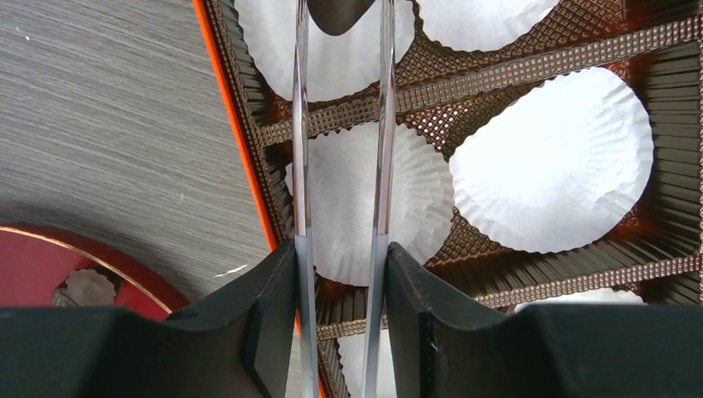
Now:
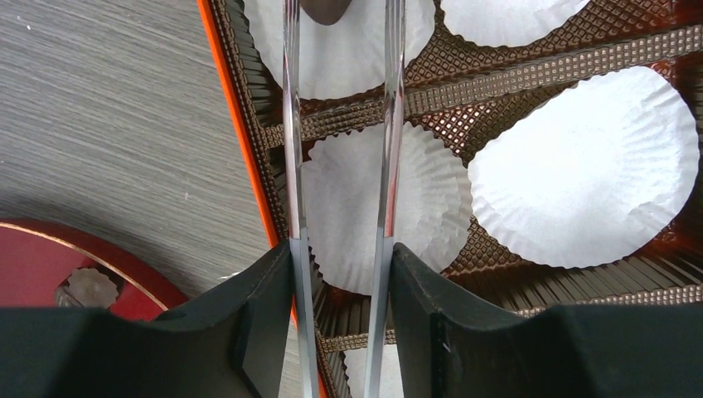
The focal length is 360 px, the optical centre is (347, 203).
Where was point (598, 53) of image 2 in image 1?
[559, 55]
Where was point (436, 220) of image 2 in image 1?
[421, 213]
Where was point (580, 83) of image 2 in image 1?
[546, 82]
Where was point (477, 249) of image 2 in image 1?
[460, 239]
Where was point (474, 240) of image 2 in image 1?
[457, 231]
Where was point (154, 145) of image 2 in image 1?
[150, 149]
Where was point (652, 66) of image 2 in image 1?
[609, 67]
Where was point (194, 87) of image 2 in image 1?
[189, 92]
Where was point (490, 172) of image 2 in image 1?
[470, 166]
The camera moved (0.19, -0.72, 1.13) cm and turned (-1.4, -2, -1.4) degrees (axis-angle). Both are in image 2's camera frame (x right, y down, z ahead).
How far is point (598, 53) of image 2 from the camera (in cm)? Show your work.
Same point in image 1: (559, 55)
Lens distortion: small
Corrected for the turn = (559, 55) rotated by (1.4, 2, 1.4) degrees = (582, 47)
Parallax in x = 582 - 598 = -16 px
Pixels from centre = 582 - 347 = 235 px
Depth = (focal length · move right - pixels from centre · move ahead) / parallax = (360 · 0.19 - 235 · 1.13) / (-16) = (68.4 - 265.55) / (-16) = -197.15 / (-16) = 12.3 cm
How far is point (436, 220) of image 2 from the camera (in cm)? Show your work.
Same point in image 1: (421, 213)
Lens distortion: small
Corrected for the turn = (421, 213) rotated by (1.4, 2, 1.4) degrees = (434, 206)
Parallax in y = 206 - 220 = -14 px
Pixels from centre = 206 - 203 = 3 px
Depth = (focal length · move down - pixels from centre · move ahead) / parallax = (360 · (-0.72) - 3 · 1.13) / (-14) = (-259.2 - 3.39) / (-14) = -262.59 / (-14) = 18.8 cm
